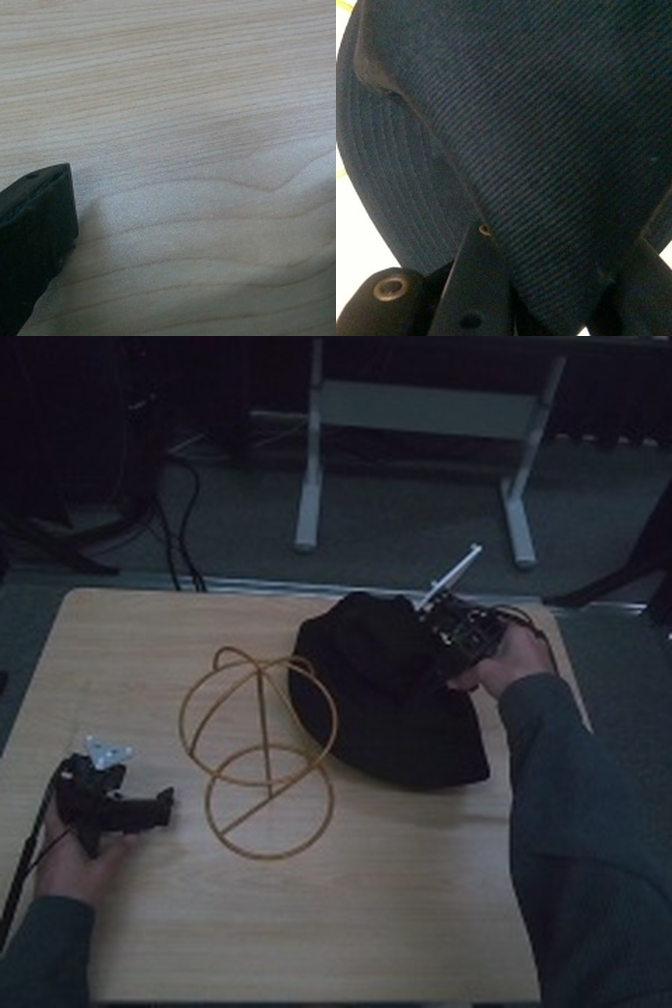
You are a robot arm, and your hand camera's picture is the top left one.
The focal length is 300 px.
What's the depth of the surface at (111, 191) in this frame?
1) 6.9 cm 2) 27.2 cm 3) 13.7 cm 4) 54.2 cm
3)

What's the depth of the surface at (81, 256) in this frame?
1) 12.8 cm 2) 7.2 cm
1)

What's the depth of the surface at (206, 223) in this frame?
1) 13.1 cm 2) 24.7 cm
1)

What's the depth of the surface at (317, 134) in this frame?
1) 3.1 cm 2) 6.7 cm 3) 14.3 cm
3)

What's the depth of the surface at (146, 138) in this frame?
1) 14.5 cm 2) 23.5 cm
1)

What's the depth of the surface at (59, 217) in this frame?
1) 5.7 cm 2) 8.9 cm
2)

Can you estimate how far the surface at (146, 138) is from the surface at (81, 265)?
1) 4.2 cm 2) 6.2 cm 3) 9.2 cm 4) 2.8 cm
2)

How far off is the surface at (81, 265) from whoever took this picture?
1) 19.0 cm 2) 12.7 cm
2)

